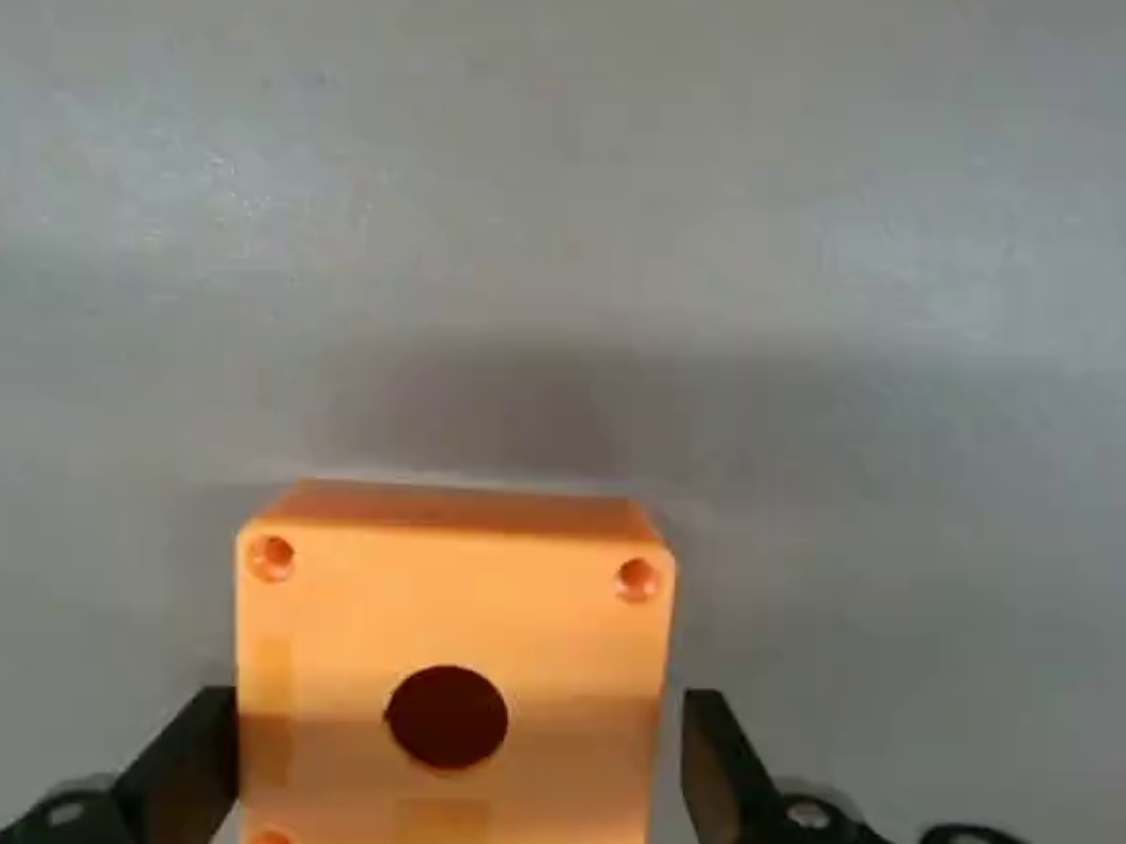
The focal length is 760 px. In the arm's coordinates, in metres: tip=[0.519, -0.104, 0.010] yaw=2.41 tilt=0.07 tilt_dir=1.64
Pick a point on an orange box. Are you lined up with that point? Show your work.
Orange box: at (448, 798)
Going straight down, the gripper lands at: (467, 700)
Gap right in the image ~ -0.003 m
Gap up in the image ~ -0.009 m
Image right, in the arm's axes = (cos(yaw), sin(yaw)) = (cos(2.41), sin(2.41)) = (-0.744, 0.668)
Image up, in the arm's axes = (-sin(yaw), cos(yaw)) = (-0.668, -0.744)
Move = gap right * image right + gap up * image up = -0.003 * (-0.744, 0.668) + (-0.009) * (-0.668, -0.744) = (0.008, 0.005) m
Target = tip + move = (0.519, -0.104) + (0.008, 0.005) = (0.527, -0.099) m
Length of the move = sqrt(0.008**2 + 0.005**2) = 0.009 m
Lined up (within 0.02 m)? 0.009 < 0.02, so yes
